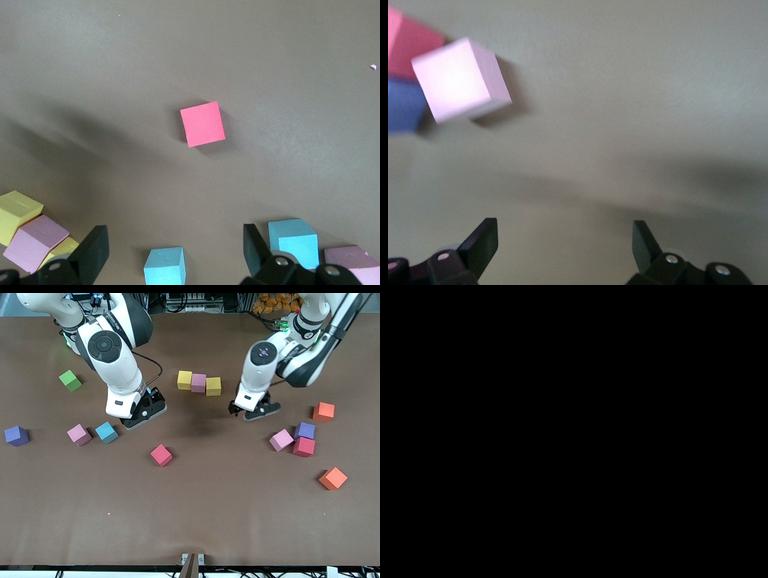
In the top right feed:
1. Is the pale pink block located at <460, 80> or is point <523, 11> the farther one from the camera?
Point <523, 11>.
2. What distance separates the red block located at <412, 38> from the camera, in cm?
23.9 cm.
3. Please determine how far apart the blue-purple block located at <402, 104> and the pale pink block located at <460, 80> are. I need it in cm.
9.3 cm.
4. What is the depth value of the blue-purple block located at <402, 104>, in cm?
25.8 cm.
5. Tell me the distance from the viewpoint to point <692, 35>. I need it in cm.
25.1 cm.
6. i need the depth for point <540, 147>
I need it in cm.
28.4 cm.
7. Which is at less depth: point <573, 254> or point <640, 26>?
Point <640, 26>.
